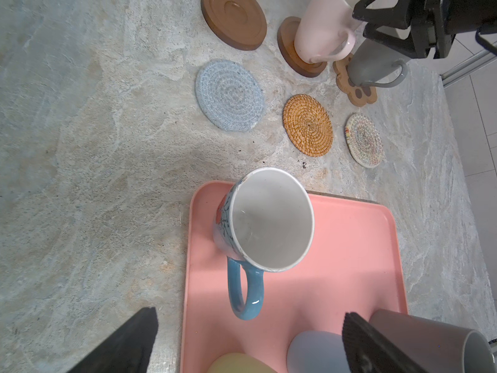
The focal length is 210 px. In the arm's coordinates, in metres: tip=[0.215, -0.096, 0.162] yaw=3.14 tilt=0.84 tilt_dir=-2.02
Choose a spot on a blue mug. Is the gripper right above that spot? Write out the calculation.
Blue mug: at (277, 202)
Where the gripper would land: (186, 285)
Gap right in the image ≈ 0.074 m
Gap up in the image ≈ 0.077 m
Image right, in the arm's axes = (cos(yaw), sin(yaw)) = (cos(3.14), sin(3.14)) = (-1.000, 0.002)
Image up, in the arm's axes = (-sin(yaw), cos(yaw)) = (-0.002, -1.000)
Move = gap right × image right + gap up × image up = 0.074 × (-1.000, 0.002) + 0.077 × (-0.002, -1.000) = (-0.074, -0.077) m
Goal = tip + move = (0.215, -0.096) + (-0.074, -0.077) = (0.141, -0.173) m
Distance to move = √((-0.074)² + (-0.077)²) = 0.107 m
Lined up (within 0.02 m)? 0.107 ≥ 0.02, so no
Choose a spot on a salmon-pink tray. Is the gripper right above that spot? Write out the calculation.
Salmon-pink tray: at (348, 276)
Where the gripper would land: (186, 285)
Gap right in the image ≈ 0.254 m
Gap up in the image ≈ -0.002 m
Image right, in the arm's axes = (cos(yaw), sin(yaw)) = (cos(3.14), sin(3.14)) = (-1.000, 0.002)
Image up, in the arm's axes = (-sin(yaw), cos(yaw)) = (-0.002, -1.000)
Move = gap right × image right + gap up × image up = 0.254 × (-1.000, 0.002) + (-0.002) × (-0.002, -1.000) = (-0.254, 0.003) m
Goal = tip + move = (0.215, -0.096) + (-0.254, 0.003) = (-0.039, -0.093) m
Distance to move = √((-0.254)² + 0.003²) = 0.254 m
Lined up (within 0.02 m)? 0.254 ≥ 0.02, so no
